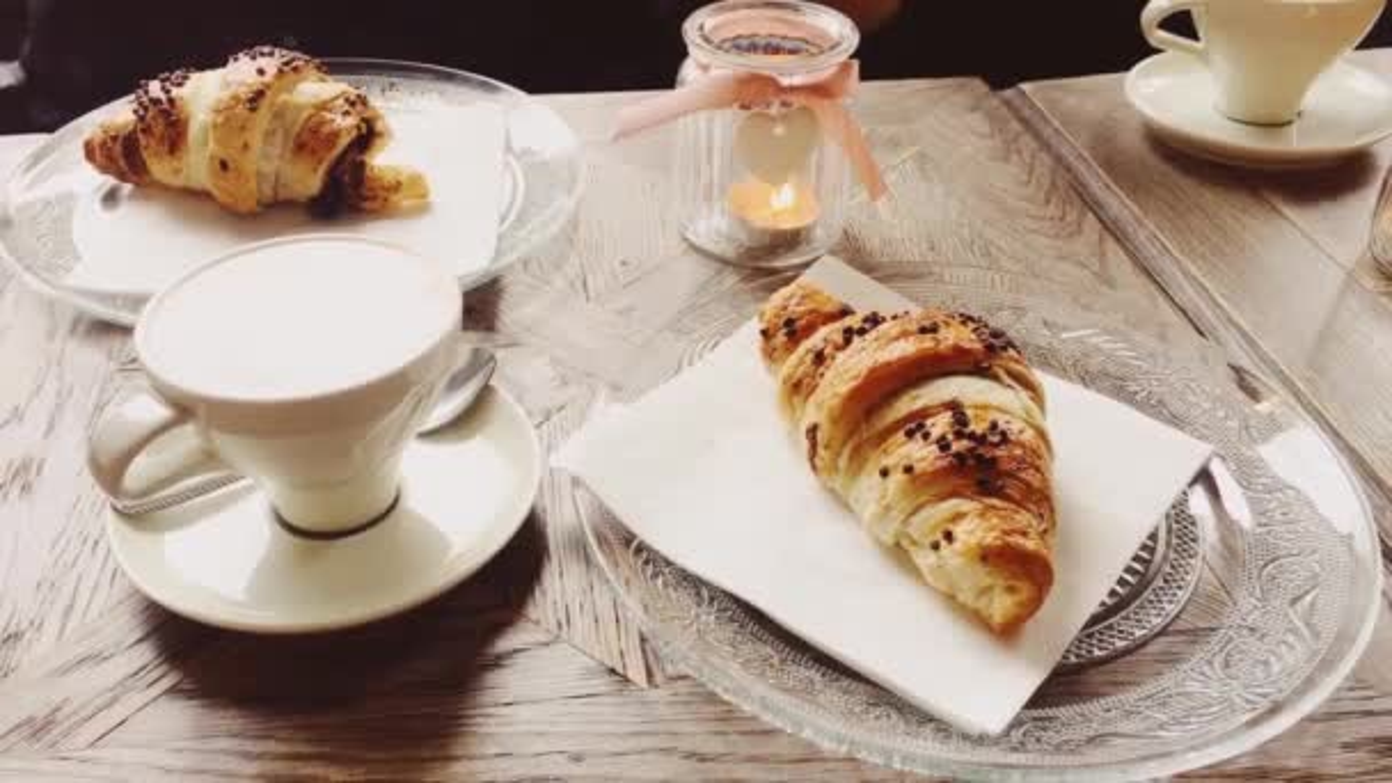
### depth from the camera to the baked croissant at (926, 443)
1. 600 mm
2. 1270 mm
1.

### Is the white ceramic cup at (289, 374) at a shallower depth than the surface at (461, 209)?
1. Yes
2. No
1.

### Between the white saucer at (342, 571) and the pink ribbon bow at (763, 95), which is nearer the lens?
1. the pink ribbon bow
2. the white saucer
2.

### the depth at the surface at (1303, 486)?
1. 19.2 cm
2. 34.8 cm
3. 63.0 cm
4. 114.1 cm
3.

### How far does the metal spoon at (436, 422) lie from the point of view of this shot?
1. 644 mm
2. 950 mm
1.

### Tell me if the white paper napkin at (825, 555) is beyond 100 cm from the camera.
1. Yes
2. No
2.

